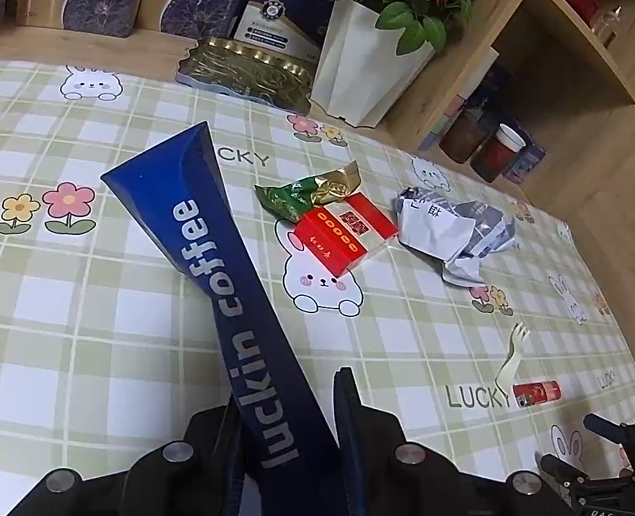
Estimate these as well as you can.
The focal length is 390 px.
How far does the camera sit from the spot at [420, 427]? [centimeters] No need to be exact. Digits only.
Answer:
27
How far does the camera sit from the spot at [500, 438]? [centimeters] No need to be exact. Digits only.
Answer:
30
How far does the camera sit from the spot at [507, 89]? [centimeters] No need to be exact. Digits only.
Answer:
91
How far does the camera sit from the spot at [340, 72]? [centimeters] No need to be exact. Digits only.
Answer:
54
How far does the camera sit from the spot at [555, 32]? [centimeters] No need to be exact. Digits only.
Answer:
65
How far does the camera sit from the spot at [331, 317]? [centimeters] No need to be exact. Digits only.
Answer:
30
